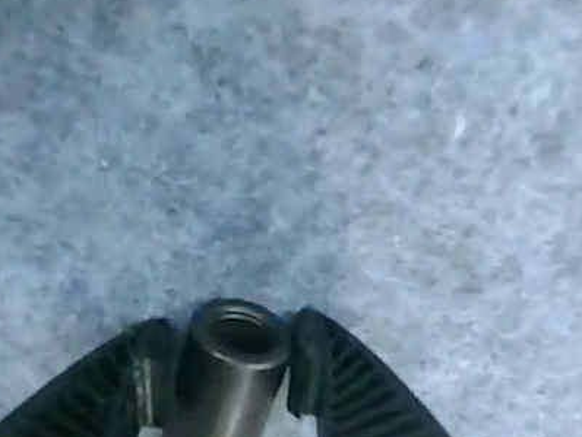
[INFO] front-most of pixel (x=296, y=18), pixel (x=27, y=369): Pixel (x=296, y=18).
[INFO] pixel (x=130, y=126) distance from viewpoint: 10.5 cm.
[INFO] Euclidean distance pixel (x=505, y=8) to pixel (x=177, y=233): 6.3 cm.
